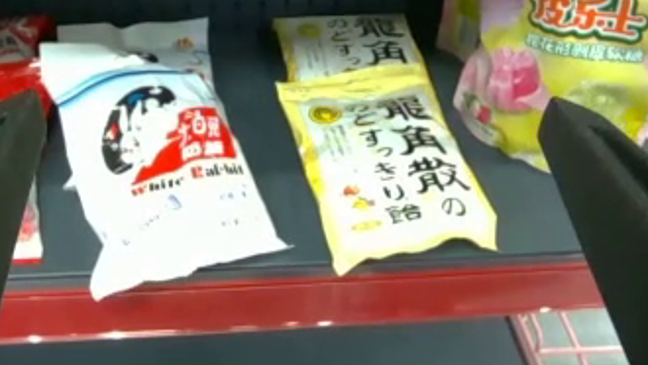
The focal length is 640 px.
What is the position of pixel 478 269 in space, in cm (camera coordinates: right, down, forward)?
(10.5, 6.1, 47.2)

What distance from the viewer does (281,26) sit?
23.89 inches

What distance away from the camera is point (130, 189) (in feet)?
1.44

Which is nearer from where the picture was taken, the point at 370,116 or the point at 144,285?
the point at 144,285

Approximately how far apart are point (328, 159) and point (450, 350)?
16.59 inches

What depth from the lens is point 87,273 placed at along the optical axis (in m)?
0.43

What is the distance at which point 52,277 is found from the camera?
42.2 cm

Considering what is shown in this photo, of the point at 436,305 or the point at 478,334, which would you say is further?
the point at 478,334

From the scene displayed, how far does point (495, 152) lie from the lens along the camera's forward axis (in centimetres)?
55.0

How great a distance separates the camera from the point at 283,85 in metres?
0.55

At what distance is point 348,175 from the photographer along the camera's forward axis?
19.13 inches

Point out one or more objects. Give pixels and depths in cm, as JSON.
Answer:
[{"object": "bags", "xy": [152, 154], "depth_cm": 44.8}]

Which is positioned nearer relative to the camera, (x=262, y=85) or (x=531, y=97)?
(x=531, y=97)

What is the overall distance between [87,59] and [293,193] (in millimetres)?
185

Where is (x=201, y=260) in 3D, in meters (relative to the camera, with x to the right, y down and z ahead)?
(-0.081, 0.051, 0.423)

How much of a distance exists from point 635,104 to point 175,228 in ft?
1.11

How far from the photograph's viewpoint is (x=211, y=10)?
0.60m

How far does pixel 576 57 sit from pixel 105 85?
0.34 meters
